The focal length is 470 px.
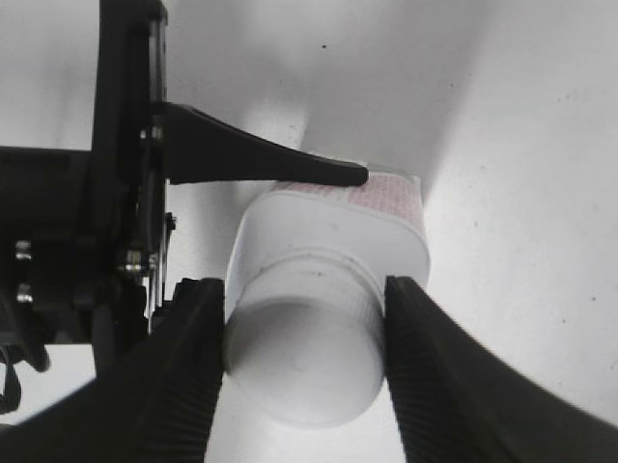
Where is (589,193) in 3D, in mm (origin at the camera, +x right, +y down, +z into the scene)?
(117, -9, 201)

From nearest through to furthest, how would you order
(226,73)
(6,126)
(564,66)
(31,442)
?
(31,442) → (564,66) → (226,73) → (6,126)

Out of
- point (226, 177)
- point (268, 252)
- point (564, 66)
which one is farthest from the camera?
point (564, 66)

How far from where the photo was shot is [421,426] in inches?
3.50

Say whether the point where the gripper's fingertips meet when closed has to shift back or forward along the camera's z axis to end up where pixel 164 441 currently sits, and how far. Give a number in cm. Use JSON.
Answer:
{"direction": "back", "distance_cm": 4.9}

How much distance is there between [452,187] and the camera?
8.34 inches

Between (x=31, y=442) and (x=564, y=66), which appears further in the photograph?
(x=564, y=66)

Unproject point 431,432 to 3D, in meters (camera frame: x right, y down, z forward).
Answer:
(0.021, 0.038, 0.082)

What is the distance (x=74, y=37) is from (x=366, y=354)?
210 mm

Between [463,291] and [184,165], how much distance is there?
0.482ft

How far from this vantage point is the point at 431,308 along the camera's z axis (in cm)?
9.9

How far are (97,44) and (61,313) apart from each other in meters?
0.15

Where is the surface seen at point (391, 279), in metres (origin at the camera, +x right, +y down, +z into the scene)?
(0.019, 0.016, 0.114)

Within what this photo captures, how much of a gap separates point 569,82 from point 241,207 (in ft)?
0.50

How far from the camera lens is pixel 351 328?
0.341 feet

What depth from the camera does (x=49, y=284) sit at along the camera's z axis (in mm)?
125

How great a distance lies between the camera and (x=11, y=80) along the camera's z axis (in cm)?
24.2

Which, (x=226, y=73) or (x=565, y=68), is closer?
(x=565, y=68)

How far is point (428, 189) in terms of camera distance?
0.703 feet

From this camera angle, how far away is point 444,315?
9.7cm

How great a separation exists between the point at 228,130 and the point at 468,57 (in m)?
0.11

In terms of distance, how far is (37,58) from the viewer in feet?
0.77

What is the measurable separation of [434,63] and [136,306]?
0.15m

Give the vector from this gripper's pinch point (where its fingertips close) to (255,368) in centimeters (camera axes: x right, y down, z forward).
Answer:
(-1.2, 1.1, -1.1)

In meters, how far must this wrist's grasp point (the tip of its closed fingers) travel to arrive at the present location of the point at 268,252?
0.02

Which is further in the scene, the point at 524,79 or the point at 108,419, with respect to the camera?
the point at 524,79

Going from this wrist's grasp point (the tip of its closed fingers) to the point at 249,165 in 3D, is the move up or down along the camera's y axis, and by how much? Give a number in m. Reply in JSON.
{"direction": "up", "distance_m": 0.041}
